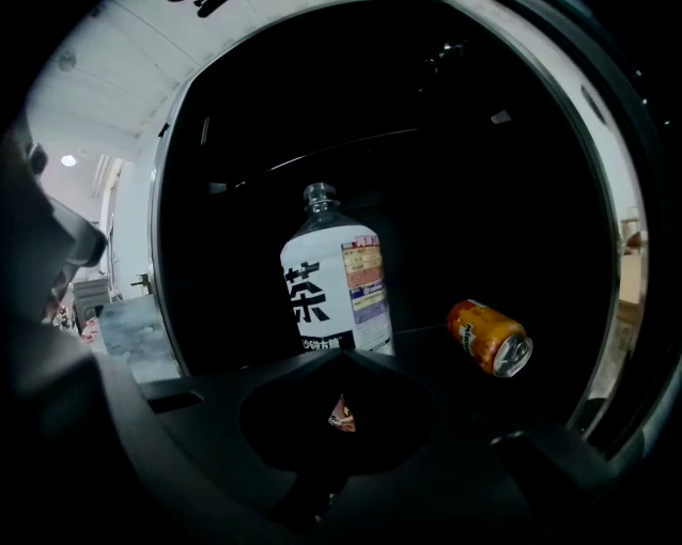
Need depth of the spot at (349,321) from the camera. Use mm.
It's about 124 mm away.
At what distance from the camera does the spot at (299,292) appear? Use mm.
Depth: 117 mm.
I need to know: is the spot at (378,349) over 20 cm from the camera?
nope
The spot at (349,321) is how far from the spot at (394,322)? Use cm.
~26.0 cm
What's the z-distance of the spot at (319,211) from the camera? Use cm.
It's 13.4 cm away.
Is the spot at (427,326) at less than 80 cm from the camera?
yep
